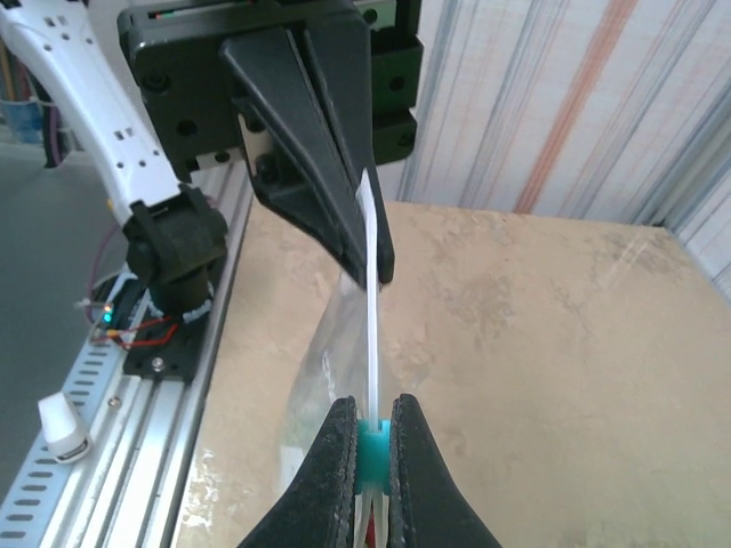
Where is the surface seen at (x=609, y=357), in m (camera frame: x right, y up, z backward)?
(0.306, -0.108, -0.554)

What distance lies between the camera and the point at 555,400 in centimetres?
49.9

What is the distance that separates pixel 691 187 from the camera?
2.516 ft

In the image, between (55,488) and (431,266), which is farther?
(431,266)

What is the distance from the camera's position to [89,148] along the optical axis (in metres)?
0.396

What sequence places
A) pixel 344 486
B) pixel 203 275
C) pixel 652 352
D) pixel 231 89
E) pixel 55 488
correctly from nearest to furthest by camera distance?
pixel 344 486 → pixel 231 89 → pixel 55 488 → pixel 203 275 → pixel 652 352

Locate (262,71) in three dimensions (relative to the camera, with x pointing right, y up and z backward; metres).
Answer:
(-0.029, 0.057, -0.127)

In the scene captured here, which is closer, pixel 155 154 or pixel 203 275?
pixel 155 154

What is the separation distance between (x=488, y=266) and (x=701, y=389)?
29.4 centimetres

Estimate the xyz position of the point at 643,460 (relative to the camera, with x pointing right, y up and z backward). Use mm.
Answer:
(291, -196, -461)

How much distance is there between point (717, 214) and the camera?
0.729 metres

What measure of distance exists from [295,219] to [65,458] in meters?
0.359

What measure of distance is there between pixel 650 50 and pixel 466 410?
22.60 inches

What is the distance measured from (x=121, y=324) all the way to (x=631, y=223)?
0.865 m

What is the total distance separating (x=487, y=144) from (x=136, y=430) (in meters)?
0.635

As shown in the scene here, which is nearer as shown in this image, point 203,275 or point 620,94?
point 203,275

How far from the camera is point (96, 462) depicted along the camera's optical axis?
0.387m

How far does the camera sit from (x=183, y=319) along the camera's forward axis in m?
0.490

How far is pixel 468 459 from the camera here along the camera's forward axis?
1.433ft

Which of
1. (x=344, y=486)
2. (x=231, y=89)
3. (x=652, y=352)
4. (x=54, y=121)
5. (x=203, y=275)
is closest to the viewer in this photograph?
(x=344, y=486)

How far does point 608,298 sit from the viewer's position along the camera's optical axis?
2.075 ft

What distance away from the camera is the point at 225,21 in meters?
0.133

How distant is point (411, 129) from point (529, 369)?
421mm
